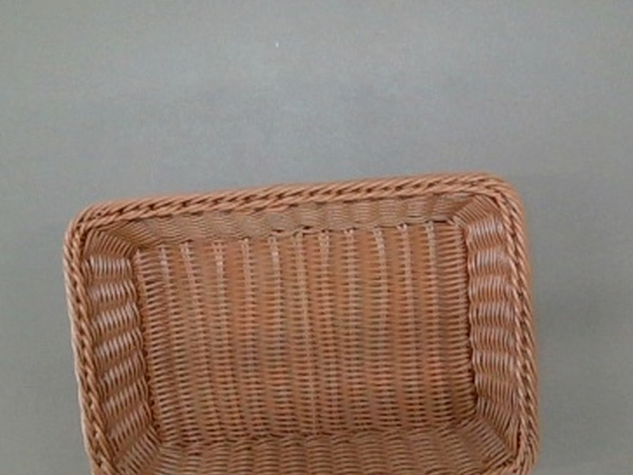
Q1. Need depth of the point at (228, 336) from the camera. (Unit: meters) Number only.
A1. 0.560

Q2. In this picture, how far from the camera is the point at (30, 401) in meters? Number only.
A2. 0.577

Q3. Estimate the camera's range to the point at (120, 312). (Unit: meters) Number only.
A3. 0.541

Q4. Give the depth of the point at (259, 260) relative to the camera. (Unit: meters) Number only.
A4. 0.555

Q5. What's the z-distance of the point at (77, 456) from the camera in meters? Number only.
A5. 0.579

Q6. Depth estimate for the point at (240, 166), please. (Unit: meters) Number only.
A6. 0.557

Q7. Estimate the distance from the camera to the point at (89, 112). (Unit: meters) Number only.
A7. 0.556

